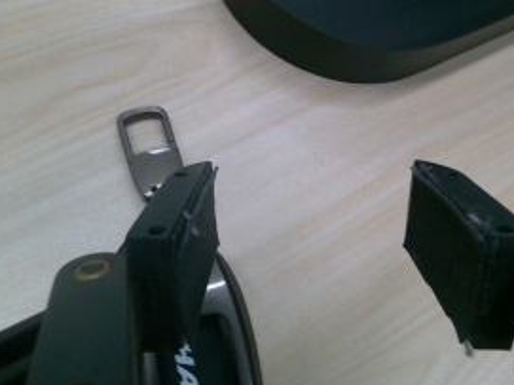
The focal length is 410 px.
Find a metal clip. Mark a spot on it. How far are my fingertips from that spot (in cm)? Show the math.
Where the fingertips would meet: at (308, 194), depth ≈ 11.4 cm
Metal clip: at (154, 162), depth ≈ 16.8 cm
Forward = object depth - fingertip depth = 16.8 - 11.4 = 5.4 cm
Right of the fingertips ≈ -5.8 cm
Down from the fingertips ≈ -1.0 cm
Total distance = √(forward² + right² + down²) = √(5.4² + (-5.8)² + (-1.0)²) = 8.0 cm
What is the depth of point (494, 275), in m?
0.071
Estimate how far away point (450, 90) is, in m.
0.224
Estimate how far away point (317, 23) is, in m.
0.219
